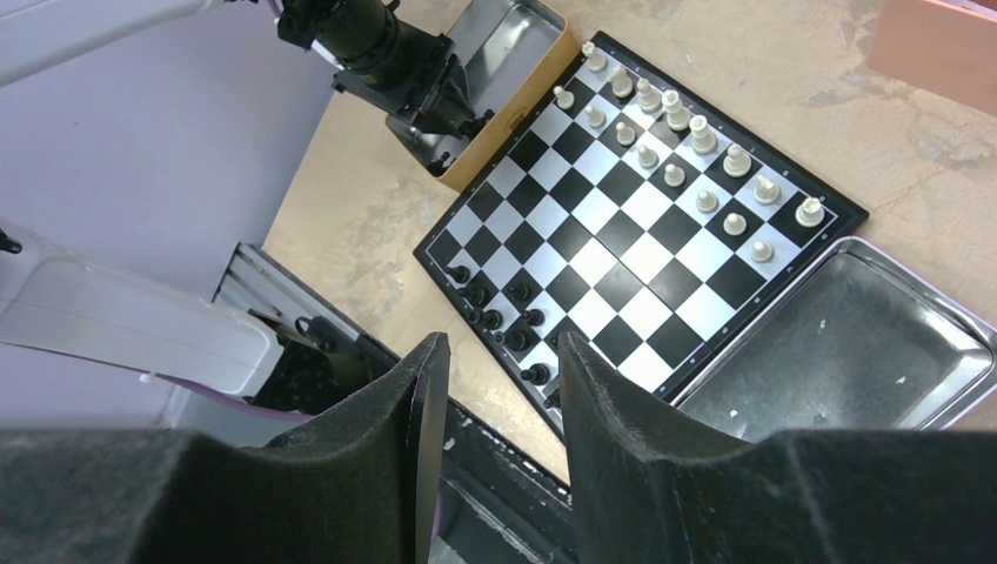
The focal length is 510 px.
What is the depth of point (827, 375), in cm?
35.7
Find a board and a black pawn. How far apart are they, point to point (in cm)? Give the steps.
Board: pixel (569, 222), depth ≈ 45.5 cm
Black pawn: pixel (530, 316), depth ≈ 44.9 cm
Gap across the image ≈ 9.0 cm
Depth gap = 45.5 − 44.9 = 0.6 cm
Total distance = √(gap across the image² + depth gap²) = √(9.0² + 0.6²) = 9.0 cm
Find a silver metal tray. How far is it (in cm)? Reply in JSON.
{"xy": [863, 355], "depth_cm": 35.0}
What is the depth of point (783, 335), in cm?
37.3
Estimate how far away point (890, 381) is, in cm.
34.0
